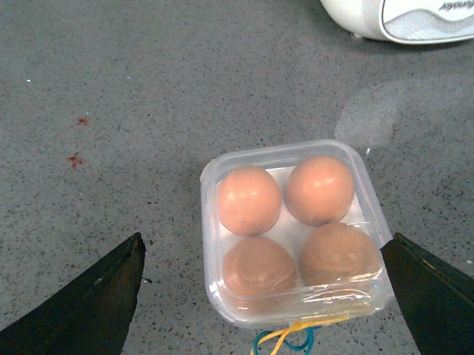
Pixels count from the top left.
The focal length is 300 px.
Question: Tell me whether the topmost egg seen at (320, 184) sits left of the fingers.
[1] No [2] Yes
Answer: 1

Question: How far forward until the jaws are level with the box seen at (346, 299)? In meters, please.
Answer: 0.018 meters

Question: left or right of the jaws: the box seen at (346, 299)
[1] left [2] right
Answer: 2

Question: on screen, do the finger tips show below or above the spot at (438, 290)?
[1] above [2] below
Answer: 1

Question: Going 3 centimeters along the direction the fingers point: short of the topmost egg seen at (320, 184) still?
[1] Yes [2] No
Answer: 1

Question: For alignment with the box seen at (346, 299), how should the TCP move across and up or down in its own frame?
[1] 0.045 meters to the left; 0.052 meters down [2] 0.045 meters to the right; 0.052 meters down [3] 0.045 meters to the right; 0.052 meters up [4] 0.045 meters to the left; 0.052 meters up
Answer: 2

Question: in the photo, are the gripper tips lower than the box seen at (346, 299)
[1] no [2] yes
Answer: 1

